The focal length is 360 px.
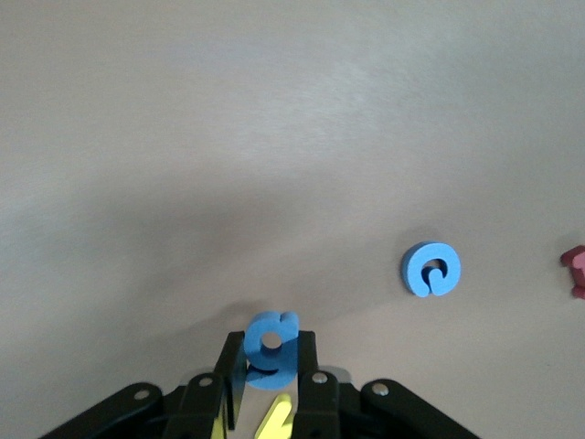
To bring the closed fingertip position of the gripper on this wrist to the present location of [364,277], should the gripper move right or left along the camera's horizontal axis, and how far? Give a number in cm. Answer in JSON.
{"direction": "right", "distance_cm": 4.9}

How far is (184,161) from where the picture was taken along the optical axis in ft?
0.580

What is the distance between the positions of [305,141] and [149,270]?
0.105 metres

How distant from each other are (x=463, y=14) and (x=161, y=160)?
171mm

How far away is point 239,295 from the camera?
191 mm

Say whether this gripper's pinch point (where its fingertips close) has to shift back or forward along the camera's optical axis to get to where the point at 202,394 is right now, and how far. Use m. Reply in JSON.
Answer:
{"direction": "back", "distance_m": 0.055}

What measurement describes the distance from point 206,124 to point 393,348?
6.37 inches

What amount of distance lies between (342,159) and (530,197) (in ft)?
0.367

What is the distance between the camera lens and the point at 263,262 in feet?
0.621

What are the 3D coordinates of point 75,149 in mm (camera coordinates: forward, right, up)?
(170, -107, 35)

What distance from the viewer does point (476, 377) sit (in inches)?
8.43

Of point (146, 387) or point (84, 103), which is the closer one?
point (146, 387)

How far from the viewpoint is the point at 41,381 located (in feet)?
0.610

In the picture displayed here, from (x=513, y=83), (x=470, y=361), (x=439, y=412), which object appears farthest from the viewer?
(x=470, y=361)

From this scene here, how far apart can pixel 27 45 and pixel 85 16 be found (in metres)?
0.029

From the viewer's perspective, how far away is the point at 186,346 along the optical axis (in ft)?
0.629

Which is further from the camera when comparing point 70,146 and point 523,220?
point 523,220

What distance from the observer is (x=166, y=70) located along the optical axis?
0.555ft

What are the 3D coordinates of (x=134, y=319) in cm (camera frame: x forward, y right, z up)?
(18.6, -8.5, -5.2)

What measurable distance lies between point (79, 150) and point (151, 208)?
0.141ft

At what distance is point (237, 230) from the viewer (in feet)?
0.607

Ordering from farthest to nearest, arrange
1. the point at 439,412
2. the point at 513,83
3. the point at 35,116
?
the point at 513,83
the point at 35,116
the point at 439,412

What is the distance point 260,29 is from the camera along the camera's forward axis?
0.560 feet

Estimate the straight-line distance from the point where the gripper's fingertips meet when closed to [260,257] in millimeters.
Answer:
48

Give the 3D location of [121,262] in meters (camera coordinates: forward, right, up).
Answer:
(0.181, -0.089, -0.022)

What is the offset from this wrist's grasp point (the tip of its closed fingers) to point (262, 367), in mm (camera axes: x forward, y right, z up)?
(-17, -3, -1)

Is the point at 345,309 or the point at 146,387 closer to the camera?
the point at 146,387
